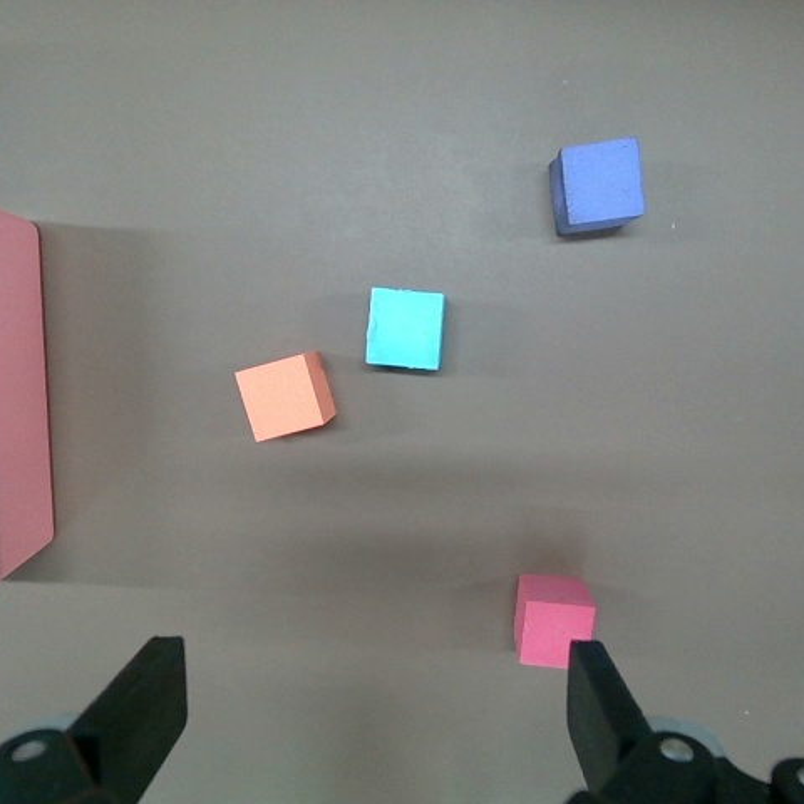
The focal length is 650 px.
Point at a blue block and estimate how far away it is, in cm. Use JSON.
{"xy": [595, 176], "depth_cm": 49.2}
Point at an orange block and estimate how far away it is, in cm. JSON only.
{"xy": [287, 394], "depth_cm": 52.7}
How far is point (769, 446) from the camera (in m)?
0.577
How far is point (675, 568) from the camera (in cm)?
59.6
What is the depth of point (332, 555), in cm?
60.8
